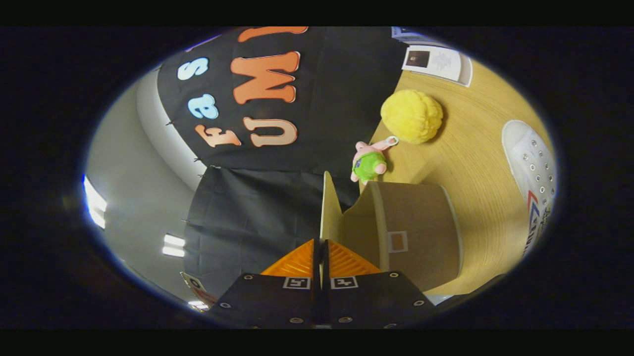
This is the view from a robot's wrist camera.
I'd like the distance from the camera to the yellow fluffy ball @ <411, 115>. 10.1 inches or so.
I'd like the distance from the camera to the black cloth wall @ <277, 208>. 44.0 inches or so.
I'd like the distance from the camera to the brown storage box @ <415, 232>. 7.4 inches or so.
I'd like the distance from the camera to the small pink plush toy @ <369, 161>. 20.1 inches or so.
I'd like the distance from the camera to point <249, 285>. 2.5 inches or so.
